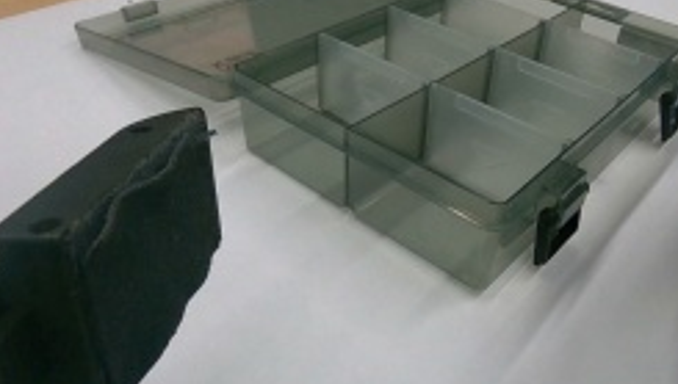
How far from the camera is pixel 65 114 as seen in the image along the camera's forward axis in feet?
0.968

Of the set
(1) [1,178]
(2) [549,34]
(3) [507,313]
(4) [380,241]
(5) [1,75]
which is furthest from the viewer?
(5) [1,75]

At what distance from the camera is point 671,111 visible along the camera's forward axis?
0.904ft

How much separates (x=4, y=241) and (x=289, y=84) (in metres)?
0.214

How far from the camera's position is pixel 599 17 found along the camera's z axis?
1.038ft

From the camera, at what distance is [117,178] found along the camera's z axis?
0.263 feet

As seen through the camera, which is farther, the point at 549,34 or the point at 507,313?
the point at 549,34

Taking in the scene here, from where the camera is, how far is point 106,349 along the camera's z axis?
0.249ft

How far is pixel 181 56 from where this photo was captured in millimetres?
334

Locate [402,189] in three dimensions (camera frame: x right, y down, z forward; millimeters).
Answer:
(23, -1, 208)

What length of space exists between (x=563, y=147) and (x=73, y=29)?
29.4 centimetres

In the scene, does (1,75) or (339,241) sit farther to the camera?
(1,75)

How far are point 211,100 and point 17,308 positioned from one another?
224mm

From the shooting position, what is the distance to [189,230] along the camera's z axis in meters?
0.094

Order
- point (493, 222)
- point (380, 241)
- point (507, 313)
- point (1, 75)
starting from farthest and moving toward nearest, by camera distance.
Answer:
point (1, 75), point (380, 241), point (507, 313), point (493, 222)

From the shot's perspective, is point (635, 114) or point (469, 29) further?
point (469, 29)

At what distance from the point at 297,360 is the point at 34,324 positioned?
0.403 feet

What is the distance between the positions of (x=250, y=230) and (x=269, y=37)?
0.163m

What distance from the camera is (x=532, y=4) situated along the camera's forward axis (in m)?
0.335

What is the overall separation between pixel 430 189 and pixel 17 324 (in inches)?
5.44

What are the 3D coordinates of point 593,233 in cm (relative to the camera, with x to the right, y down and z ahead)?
(10.3, 1.7, 23.3)

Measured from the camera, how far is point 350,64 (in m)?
0.268

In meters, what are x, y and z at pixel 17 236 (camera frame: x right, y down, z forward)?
(-0.034, 0.005, 0.070)
